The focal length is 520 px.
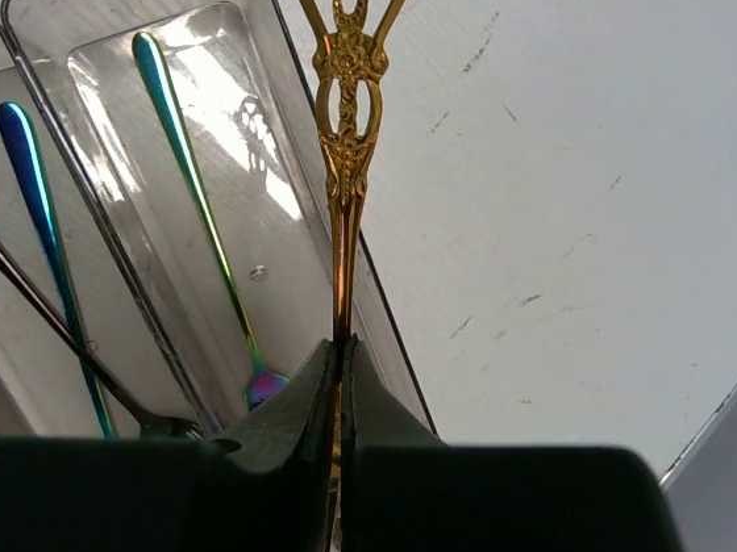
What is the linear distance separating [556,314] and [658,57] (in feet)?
0.489

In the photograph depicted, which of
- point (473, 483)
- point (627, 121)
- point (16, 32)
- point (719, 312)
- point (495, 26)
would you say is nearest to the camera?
point (473, 483)

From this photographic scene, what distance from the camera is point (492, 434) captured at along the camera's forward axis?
0.946 feet

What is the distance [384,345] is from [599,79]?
0.178 m

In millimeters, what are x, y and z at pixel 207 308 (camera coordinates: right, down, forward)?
(-73, 15, 233)

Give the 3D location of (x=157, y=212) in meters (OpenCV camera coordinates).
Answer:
(-0.091, -0.027, 0.220)

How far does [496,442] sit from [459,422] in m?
0.028

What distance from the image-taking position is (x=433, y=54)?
245 millimetres

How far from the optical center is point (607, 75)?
0.273 meters

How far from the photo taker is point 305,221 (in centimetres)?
24.0

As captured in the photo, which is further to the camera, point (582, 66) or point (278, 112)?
point (582, 66)

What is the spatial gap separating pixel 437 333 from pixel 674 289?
6.10 inches

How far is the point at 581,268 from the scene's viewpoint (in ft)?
0.943

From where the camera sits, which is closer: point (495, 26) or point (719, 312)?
point (495, 26)

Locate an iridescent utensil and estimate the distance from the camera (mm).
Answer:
(199,195), 223 mm

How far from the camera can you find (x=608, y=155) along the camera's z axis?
28.1cm

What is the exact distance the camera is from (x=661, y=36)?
10.95 inches

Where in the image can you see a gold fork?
(344, 90)

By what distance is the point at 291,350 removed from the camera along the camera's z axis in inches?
9.71
